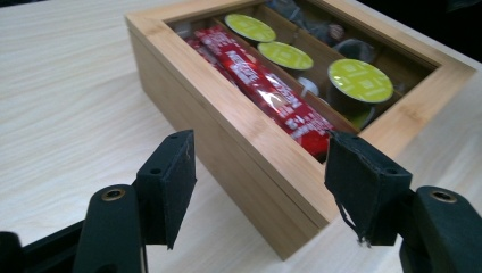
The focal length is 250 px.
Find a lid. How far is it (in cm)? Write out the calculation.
Location: (357, 77)
Endpoints: (331, 66), (390, 95)
Span in the image = √((390 − 331)² + (95 − 66)²) = 66 px
Actual span ≈ 5.3 cm
Distance from the camera = focal length × actual span / span in the image = 250 × 5.3 / 66 = 20.1 cm
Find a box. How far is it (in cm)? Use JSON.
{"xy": [269, 175], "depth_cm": 14.5}
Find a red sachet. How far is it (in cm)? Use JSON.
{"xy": [272, 94], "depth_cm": 18.4}
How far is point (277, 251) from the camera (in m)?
0.19
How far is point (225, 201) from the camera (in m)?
0.21
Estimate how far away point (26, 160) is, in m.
0.21
